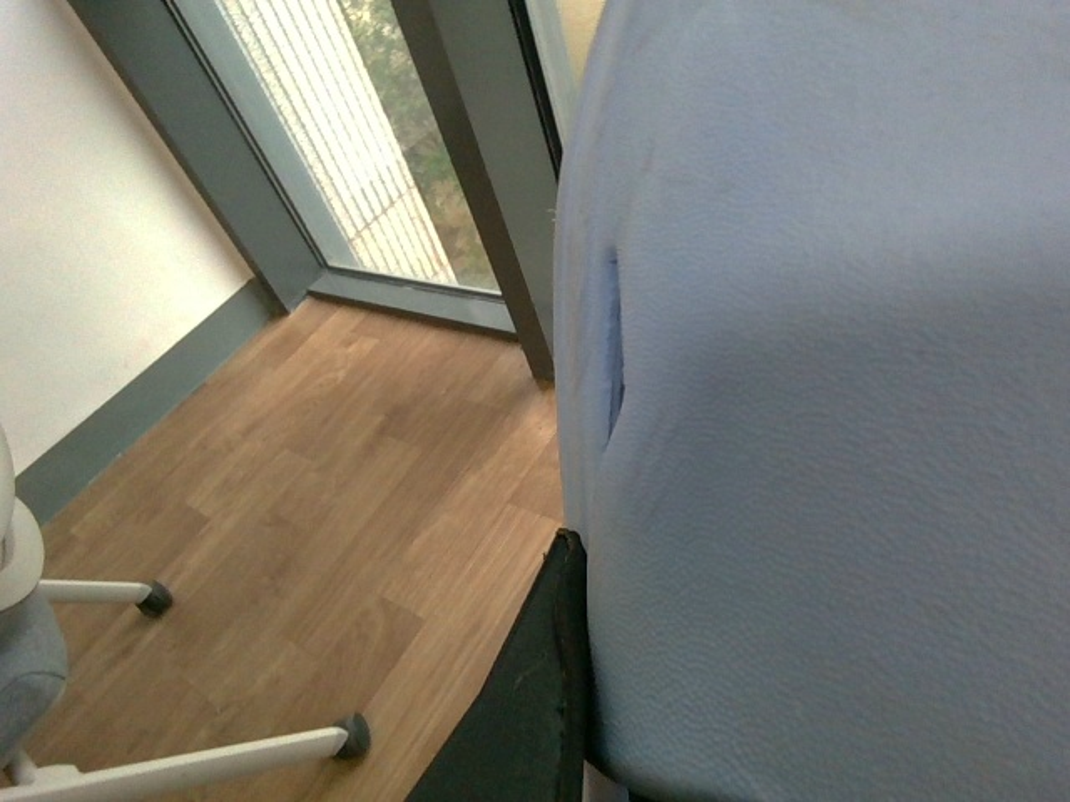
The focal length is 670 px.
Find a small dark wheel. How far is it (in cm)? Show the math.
Pixel: (358, 742)
Opposite edges: (352, 757), (354, 716)
Span in the image = sqrt((354 - 352)^2 + (757 - 716)^2) = 41 px
Real span: about 4.4 cm
Distance from the camera = focal length * real span / span in the image = 670 * 4.4 / 41 = 71.9 cm
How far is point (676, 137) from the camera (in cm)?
7.0
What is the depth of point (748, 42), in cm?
6.8
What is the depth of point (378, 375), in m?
1.290
